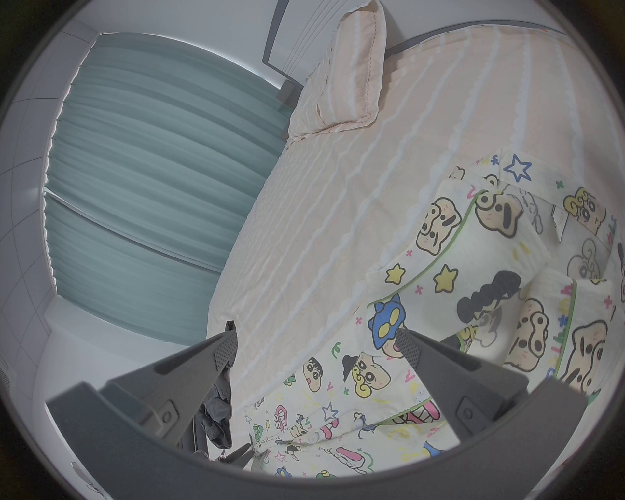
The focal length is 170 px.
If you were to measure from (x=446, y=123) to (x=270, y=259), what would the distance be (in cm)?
49.2

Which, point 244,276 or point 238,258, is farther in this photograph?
point 238,258

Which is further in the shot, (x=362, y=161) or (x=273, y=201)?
(x=273, y=201)

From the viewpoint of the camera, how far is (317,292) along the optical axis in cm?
26.6

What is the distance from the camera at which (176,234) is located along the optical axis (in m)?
1.291

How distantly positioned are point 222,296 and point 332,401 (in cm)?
102.8

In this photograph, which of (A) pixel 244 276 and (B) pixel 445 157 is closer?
(B) pixel 445 157

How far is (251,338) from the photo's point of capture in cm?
41.2

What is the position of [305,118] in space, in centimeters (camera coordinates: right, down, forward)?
(-2.8, -51.7, 55.3)

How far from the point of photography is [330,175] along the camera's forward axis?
1.196 feet

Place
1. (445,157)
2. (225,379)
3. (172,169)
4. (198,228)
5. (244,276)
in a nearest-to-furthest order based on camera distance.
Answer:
(445,157) → (225,379) → (244,276) → (172,169) → (198,228)

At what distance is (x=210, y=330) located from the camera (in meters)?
1.026

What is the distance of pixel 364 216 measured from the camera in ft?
0.786

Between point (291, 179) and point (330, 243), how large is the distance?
0.419 metres

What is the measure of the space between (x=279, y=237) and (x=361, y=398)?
421mm

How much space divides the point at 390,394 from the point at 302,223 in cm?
35.0

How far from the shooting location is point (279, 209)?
58.6 cm

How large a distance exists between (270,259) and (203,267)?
1449mm

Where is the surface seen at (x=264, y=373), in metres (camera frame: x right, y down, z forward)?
(-0.102, 0.264, 0.304)

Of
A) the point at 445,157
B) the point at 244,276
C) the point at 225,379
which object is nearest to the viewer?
the point at 445,157

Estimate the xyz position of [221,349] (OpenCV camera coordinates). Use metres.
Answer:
(-0.046, 0.051, 0.072)

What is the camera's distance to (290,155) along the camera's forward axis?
29.82 inches

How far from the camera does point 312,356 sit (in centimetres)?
22.0
